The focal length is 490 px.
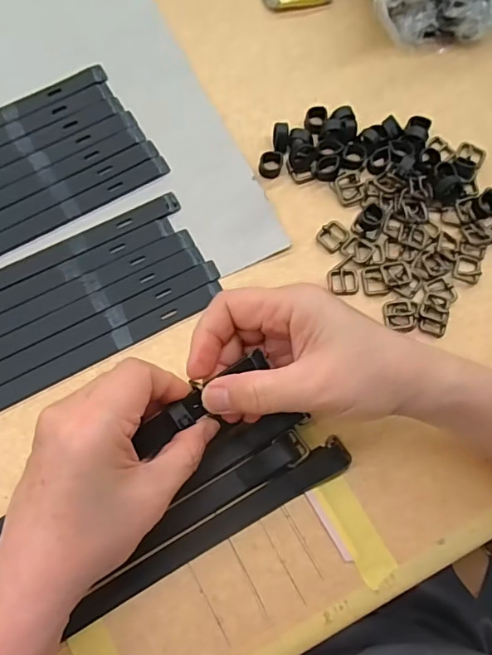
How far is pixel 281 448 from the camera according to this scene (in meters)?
0.312

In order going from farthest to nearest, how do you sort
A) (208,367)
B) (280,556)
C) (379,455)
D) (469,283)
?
(469,283) > (379,455) > (280,556) > (208,367)

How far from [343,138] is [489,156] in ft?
0.401

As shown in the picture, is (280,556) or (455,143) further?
(455,143)

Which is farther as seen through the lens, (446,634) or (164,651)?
(446,634)

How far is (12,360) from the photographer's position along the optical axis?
1.095 ft

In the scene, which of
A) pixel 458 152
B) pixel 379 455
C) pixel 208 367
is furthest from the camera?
pixel 458 152

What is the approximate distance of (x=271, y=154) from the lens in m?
0.397

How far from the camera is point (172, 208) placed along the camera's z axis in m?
0.381

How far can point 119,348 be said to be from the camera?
1.112 ft

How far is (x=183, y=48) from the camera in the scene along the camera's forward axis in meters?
0.433

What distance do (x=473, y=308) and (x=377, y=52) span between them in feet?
0.780

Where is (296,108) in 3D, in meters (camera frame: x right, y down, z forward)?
(0.040, -0.178, 0.426)

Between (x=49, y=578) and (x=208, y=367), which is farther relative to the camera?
(x=208, y=367)

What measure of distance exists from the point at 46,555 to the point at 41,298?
195 millimetres

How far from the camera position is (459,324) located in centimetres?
37.3

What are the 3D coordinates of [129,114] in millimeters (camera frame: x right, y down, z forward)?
(-94, -168, 404)

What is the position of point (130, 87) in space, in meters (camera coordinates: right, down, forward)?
(-0.095, -0.195, 0.417)

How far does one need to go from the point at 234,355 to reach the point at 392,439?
0.133 meters

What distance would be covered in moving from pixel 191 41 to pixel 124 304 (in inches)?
9.48

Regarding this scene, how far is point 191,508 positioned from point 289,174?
0.861 feet

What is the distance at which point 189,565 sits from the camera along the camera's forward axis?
0.975 ft

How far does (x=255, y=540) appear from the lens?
0.306 metres
